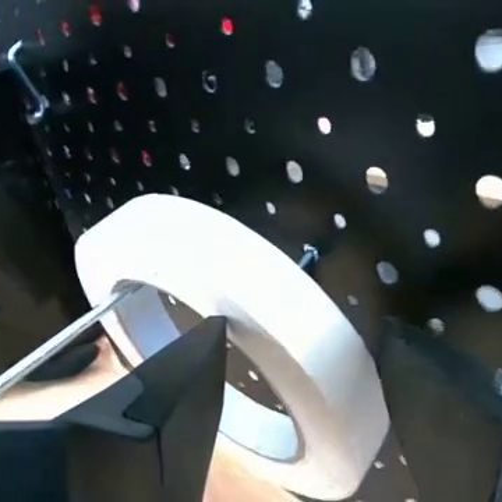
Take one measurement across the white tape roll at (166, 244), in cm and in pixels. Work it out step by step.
Physical span ≈ 10.0 cm
Edges: (108, 218), (374, 458)
Span in pixels = √((374 − 108)² + (458 − 218)²) = 358 px
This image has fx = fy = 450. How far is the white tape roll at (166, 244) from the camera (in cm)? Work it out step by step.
Distance from the camera = focal length × physical span / span in pixels = 450 × 10.0 / 358 = 12.6 cm
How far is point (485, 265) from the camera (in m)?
0.10
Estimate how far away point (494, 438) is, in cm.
6.1
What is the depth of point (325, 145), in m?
0.11
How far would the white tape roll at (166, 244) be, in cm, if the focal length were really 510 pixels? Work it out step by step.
Distance from the camera = focal length × physical span / span in pixels = 510 × 10.0 / 358 = 14.2 cm
